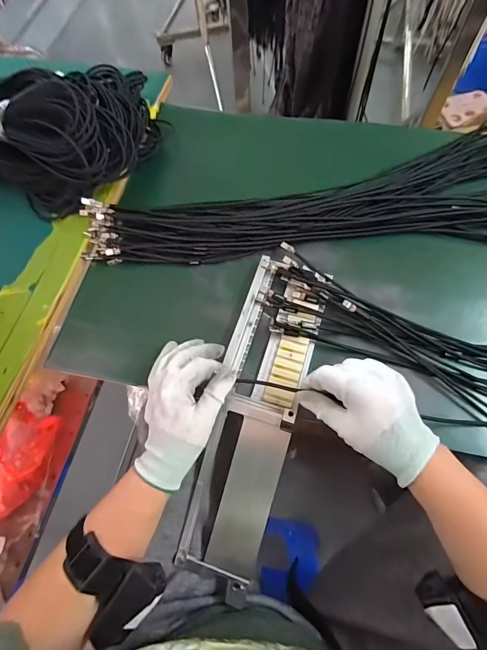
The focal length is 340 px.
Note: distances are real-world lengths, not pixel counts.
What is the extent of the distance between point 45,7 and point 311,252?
8.192 ft

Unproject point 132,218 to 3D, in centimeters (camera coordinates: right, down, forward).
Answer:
(-15.9, -15.2, 48.4)

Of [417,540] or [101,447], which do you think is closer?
[417,540]

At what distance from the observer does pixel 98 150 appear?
470 mm

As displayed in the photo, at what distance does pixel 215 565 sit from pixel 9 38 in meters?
2.56

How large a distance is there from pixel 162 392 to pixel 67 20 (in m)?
2.67

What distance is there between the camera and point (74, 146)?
433mm

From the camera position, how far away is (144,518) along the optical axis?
0.33 m

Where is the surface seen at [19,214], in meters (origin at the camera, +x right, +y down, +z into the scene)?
(-0.487, -0.241, 0.735)

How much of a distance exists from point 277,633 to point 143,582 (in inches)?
7.51

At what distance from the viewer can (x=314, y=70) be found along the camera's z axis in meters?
0.85

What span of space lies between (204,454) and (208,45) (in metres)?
1.96

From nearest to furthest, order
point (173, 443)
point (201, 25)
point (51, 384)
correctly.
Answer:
point (173, 443)
point (51, 384)
point (201, 25)

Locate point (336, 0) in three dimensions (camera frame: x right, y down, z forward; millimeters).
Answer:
(198, -688, 717)

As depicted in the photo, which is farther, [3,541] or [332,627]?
[3,541]

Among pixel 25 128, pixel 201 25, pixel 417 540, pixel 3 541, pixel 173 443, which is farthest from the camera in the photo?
pixel 201 25

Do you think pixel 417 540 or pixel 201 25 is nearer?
pixel 417 540

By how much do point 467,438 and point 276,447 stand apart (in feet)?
0.68

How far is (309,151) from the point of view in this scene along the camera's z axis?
671mm

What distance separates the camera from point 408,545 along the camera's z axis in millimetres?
373

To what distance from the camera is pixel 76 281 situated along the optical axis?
477 millimetres

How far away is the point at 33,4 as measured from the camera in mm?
1829

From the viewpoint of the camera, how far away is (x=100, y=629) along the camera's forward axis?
29.6 centimetres
